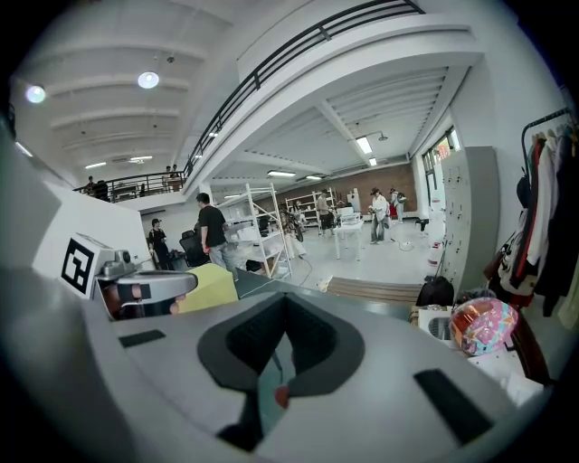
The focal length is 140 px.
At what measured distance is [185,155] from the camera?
619.7 cm

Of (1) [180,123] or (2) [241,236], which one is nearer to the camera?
(2) [241,236]

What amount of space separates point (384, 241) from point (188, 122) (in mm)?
7590

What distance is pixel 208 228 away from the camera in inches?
82.92

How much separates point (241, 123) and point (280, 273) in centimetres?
277.4

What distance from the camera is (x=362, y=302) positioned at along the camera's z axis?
1380mm

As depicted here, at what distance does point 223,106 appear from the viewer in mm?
2239

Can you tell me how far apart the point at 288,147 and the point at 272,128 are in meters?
1.458

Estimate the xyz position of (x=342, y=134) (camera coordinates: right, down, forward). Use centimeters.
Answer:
(108.5, -178.9, 227.6)

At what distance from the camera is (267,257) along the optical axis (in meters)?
2.439

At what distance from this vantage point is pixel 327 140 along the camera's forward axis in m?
2.940

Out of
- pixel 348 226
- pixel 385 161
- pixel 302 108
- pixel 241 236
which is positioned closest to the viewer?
pixel 302 108

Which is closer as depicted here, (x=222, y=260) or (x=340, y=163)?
(x=222, y=260)

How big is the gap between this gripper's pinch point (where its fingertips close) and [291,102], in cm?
185.6

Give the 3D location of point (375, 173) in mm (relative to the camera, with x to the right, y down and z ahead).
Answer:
(3763, -2217, 4978)

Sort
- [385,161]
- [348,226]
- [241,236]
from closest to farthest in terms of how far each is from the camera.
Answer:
1. [241,236]
2. [348,226]
3. [385,161]

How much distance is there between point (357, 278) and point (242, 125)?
10.465 feet

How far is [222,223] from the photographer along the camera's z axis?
232.5cm

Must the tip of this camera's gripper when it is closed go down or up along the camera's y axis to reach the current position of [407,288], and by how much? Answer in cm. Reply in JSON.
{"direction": "down", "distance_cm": 84.2}

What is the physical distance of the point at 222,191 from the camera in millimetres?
5651

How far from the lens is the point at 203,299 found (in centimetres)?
93.3

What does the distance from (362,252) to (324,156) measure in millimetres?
3185

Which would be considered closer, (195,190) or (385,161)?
(195,190)

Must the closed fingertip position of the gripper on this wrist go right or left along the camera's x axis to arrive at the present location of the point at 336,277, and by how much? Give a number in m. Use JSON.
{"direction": "right", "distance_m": 0.935}

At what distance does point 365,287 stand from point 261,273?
2032 millimetres

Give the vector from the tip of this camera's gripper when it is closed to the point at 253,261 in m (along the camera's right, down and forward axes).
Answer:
(-0.799, 0.829, 3.080)

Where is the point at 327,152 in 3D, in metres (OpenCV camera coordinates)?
(1.209, -2.214, 3.754)
